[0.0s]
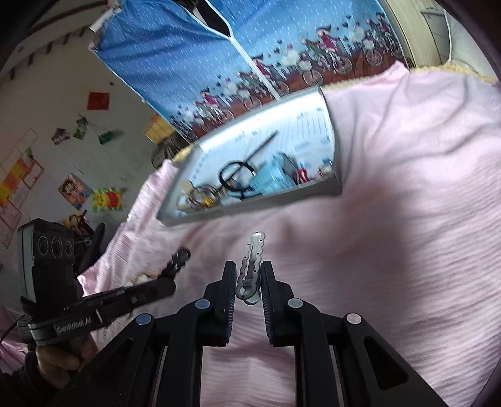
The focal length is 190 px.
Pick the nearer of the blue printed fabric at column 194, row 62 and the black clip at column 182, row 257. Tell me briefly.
The closer one is the black clip.
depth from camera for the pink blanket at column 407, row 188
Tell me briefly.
Approximately 13.0 centimeters.
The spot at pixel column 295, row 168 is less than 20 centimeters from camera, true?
No
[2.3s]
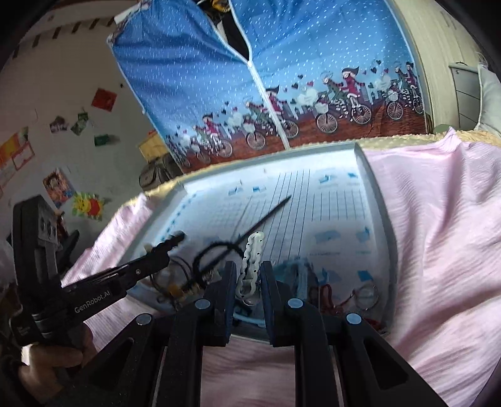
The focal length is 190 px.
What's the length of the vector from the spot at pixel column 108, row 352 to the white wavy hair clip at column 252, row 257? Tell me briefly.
The distance is about 10.1 centimeters.
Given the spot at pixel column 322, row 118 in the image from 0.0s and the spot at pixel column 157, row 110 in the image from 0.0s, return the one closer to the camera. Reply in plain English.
The spot at pixel column 322, row 118 in the image from 0.0s, I think.
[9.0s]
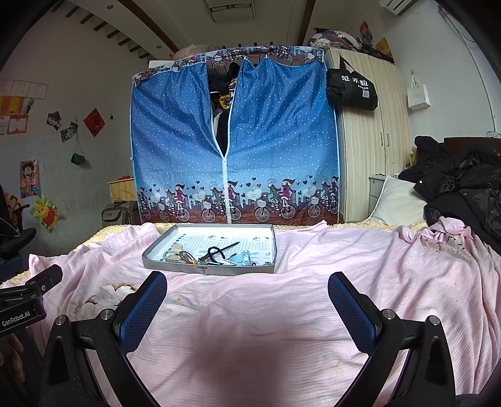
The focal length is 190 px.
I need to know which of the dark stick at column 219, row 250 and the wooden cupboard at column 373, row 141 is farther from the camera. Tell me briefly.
The wooden cupboard is deeper.
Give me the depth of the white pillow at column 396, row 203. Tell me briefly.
72.1 centimeters.
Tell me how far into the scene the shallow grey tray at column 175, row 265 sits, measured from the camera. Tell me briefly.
Roughly 43.6 centimeters from the viewpoint.
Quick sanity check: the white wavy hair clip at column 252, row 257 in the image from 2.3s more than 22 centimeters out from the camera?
No
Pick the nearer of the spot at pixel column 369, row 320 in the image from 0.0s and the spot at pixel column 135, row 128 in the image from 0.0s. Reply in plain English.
Looks like the spot at pixel column 369, row 320 in the image from 0.0s.
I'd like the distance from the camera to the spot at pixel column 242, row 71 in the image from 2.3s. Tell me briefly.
Around 68.5 centimeters.
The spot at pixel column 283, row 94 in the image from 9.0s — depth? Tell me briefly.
That's 105.8 centimeters.
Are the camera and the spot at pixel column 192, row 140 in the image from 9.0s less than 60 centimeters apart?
No
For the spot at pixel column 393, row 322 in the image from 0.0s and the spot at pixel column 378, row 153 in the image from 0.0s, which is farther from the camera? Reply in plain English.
The spot at pixel column 378, row 153 in the image from 0.0s, by depth.
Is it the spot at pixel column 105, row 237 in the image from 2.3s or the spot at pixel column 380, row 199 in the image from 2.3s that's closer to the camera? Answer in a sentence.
It looks like the spot at pixel column 380, row 199 in the image from 2.3s is nearer.
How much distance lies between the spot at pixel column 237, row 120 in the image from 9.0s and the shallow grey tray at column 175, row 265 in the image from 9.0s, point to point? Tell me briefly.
Just about 105.2 centimeters.
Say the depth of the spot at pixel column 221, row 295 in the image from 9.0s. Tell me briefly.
Somewhere near 35.7 centimeters.
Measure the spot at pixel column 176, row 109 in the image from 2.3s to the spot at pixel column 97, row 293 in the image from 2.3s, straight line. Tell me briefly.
My estimate is 111.6 centimeters.
